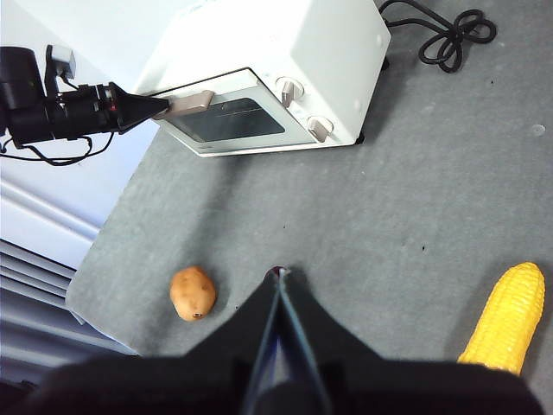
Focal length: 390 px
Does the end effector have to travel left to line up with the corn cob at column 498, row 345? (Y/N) N
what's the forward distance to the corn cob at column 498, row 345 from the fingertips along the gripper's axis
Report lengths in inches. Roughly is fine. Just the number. 6
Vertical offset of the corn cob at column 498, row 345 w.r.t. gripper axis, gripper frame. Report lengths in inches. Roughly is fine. down 6
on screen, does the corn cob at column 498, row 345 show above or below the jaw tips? below
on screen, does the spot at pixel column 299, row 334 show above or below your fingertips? below
